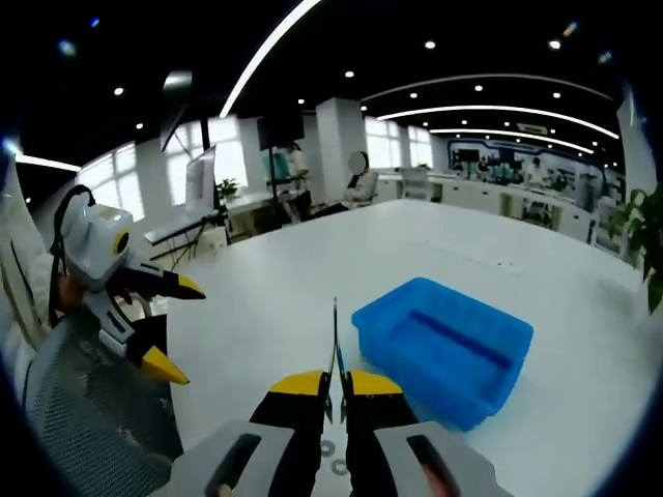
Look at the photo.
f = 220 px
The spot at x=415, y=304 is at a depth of 27 cm.
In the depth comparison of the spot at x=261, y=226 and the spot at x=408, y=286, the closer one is the spot at x=408, y=286.
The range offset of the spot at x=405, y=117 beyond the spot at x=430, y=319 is 455 cm.
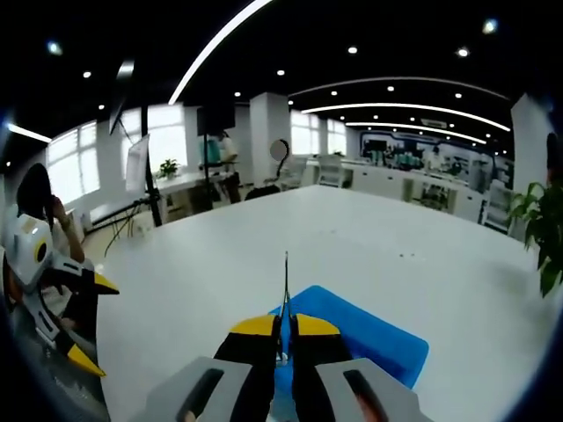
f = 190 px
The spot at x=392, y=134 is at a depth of 473 cm.
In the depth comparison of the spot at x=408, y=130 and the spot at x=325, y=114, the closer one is the spot at x=408, y=130.
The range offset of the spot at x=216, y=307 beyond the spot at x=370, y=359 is 10 cm.
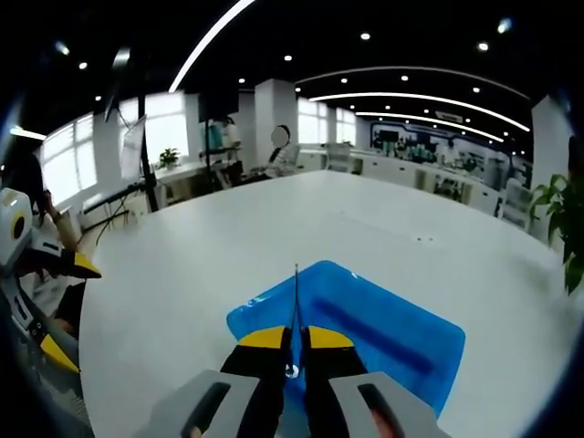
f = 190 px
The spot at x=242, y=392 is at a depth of 4 cm.
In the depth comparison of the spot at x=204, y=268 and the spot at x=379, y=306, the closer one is the spot at x=379, y=306.
